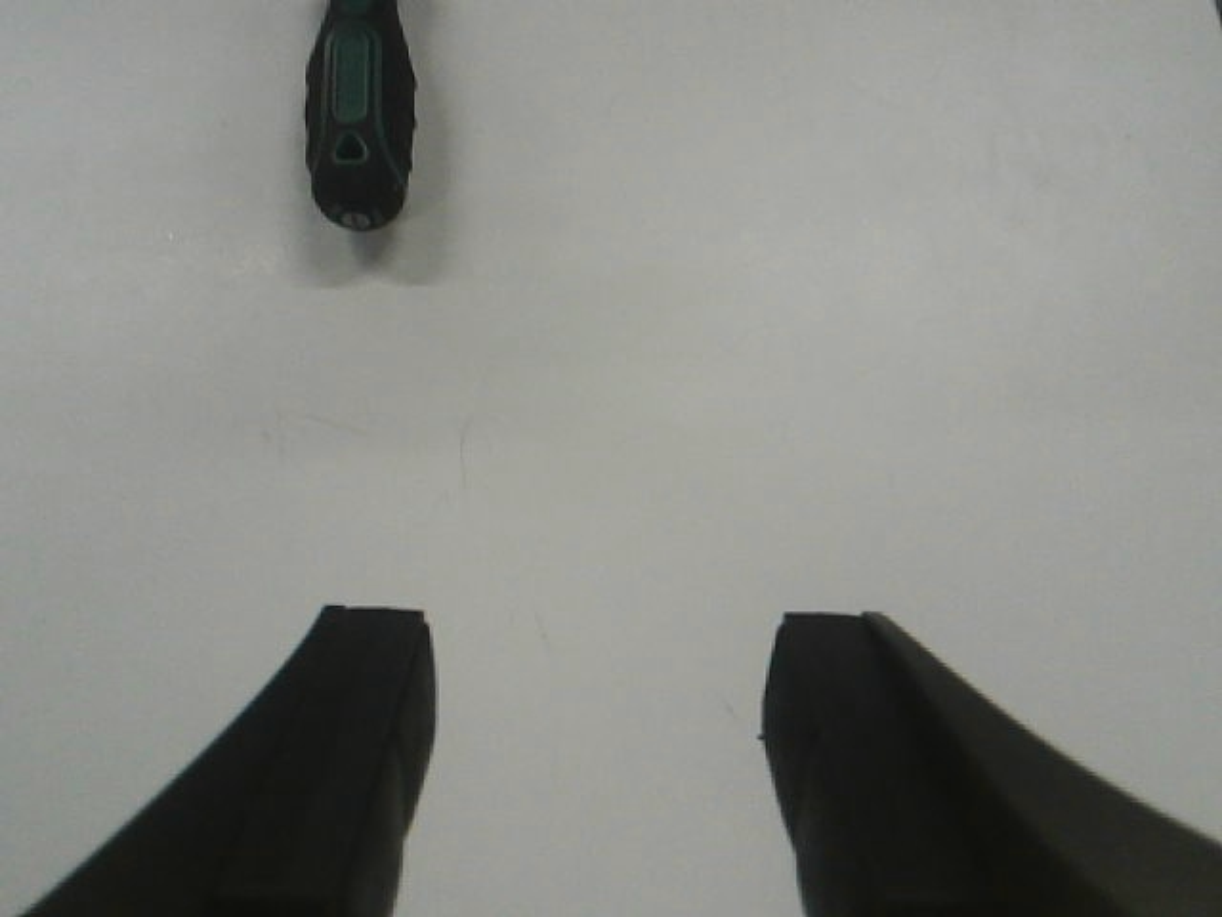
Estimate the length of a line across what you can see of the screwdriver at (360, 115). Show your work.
True span ≈ 3.2 cm
Edges: (306, 115), (413, 115)
Apparent span = 413 - 306 = 107 px
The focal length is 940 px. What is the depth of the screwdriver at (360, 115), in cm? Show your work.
Distance = focal length × true span / apparent span = 940 × 3.2 / 107 = 28.1 cm
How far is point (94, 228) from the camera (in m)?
0.291
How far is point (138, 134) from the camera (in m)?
0.302
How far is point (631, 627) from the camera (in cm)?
25.2
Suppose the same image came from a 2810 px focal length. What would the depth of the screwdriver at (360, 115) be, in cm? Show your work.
Distance = focal length × true span / apparent span = 2810 × 3.2 / 107 = 84.0 cm
